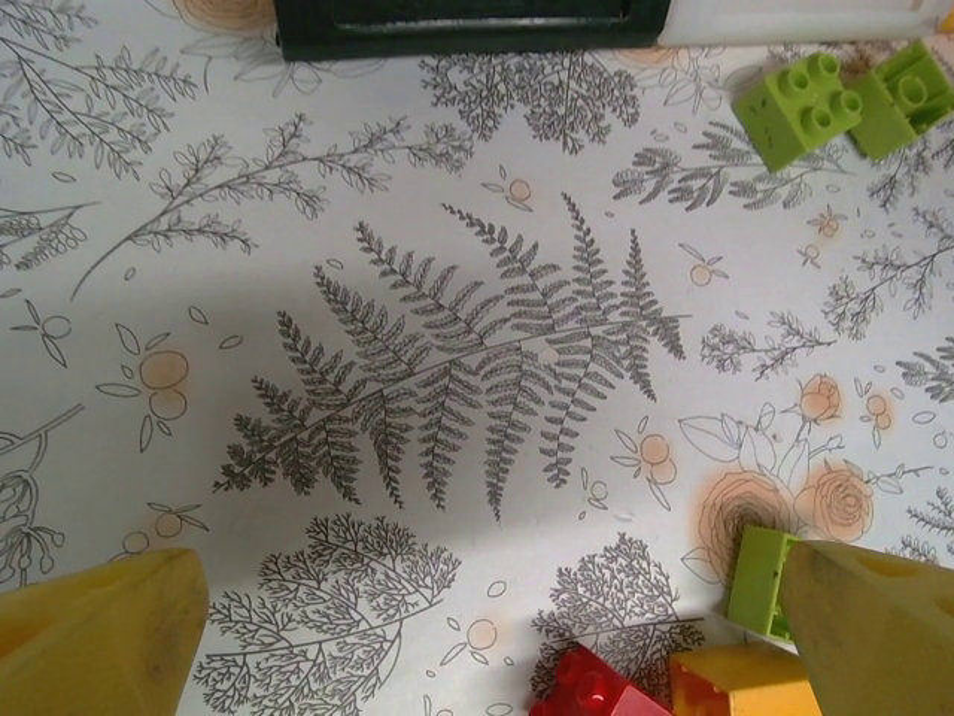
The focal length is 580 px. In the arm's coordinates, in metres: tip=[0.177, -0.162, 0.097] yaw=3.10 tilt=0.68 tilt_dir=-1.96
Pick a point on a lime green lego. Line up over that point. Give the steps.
Lime green lego: at (799, 108)
Spot straight below the gripper: (416, 523)
Offset right in the image: about 0.135 m
Offset up in the image: about 0.145 m
Image right, in the arm's axes = (cos(yaw), sin(yaw)) = (cos(3.10), sin(3.10)) = (-0.999, 0.042)
Image up, in the arm's axes = (-sin(yaw), cos(yaw)) = (-0.042, -0.999)
Move = offset right * image right + offset up * image up = 0.135 * (-0.999, 0.042) + 0.145 * (-0.042, -0.999) = (-0.141, -0.139) m
Target = tip + move = (0.177, -0.162) + (-0.141, -0.139) = (0.036, -0.301) m
Distance to move = sqrt((-0.141)^2 + (-0.139)^2) = 0.198 m
Lined up before moving (within 0.02 m)? 0.198 >= 0.02, so no
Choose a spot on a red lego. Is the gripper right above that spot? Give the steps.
Red lego: at (591, 689)
Spot straight below the gripper: (416, 523)
Offset right in the image: about 0.045 m
Offset up in the image: about -0.043 m
Image right, in the arm's axes = (cos(yaw), sin(yaw)) = (cos(3.10), sin(3.10)) = (-0.999, 0.042)
Image up, in the arm's axes = (-sin(yaw), cos(yaw)) = (-0.042, -0.999)
Move = offset right * image right + offset up * image up = 0.045 * (-0.999, 0.042) + (-0.043) * (-0.042, -0.999) = (-0.043, 0.045) m
Target = tip + move = (0.177, -0.162) + (-0.043, 0.045) = (0.134, -0.117) m
Distance to move = sqrt((-0.043)^2 + 0.045^2) = 0.062 m
Lined up (within 0.02 m)? 0.062 >= 0.02, so no
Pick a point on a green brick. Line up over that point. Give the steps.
Green brick: at (753, 600)
Spot straight below the gripper: (416, 523)
Offset right in the image: about 0.106 m
Offset up in the image: about -0.027 m
Image right, in the arm's axes = (cos(yaw), sin(yaw)) = (cos(3.10), sin(3.10)) = (-0.999, 0.042)
Image up, in the arm's axes = (-sin(yaw), cos(yaw)) = (-0.042, -0.999)
Move = offset right * image right + offset up * image up = 0.106 * (-0.999, 0.042) + (-0.027) * (-0.042, -0.999) = (-0.105, 0.031) m
Target = tip + move = (0.177, -0.162) + (-0.105, 0.031) = (0.072, -0.131) m
Distance to move = sqrt((-0.105)^2 + 0.031^2) = 0.109 m
Lined up before moving (within 0.02 m)? 0.109 >= 0.02, so no
